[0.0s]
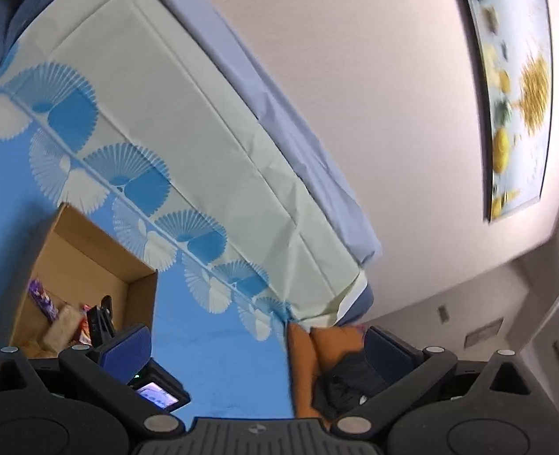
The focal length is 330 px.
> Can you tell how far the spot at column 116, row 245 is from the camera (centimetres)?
63.9
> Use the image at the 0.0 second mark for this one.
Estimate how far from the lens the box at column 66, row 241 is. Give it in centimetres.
61.5
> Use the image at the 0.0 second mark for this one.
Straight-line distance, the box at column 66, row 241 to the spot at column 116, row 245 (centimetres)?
12.6
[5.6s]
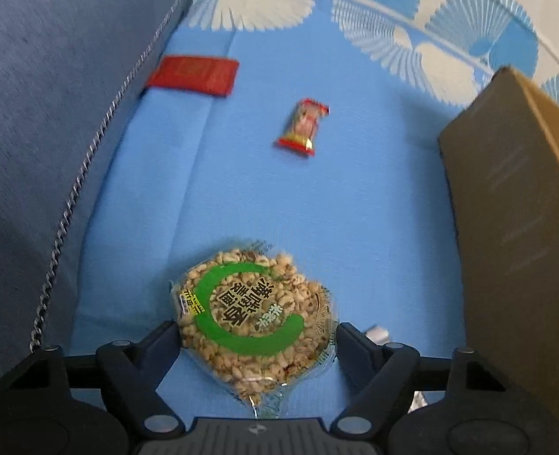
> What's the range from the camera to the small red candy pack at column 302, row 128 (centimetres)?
26.4
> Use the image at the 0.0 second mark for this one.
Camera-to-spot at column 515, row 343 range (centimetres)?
351.9
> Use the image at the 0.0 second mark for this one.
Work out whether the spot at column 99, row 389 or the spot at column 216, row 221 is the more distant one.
spot at column 216, row 221
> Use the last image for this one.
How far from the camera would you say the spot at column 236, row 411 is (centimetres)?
16.3
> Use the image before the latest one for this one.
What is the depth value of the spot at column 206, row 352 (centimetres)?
94.7
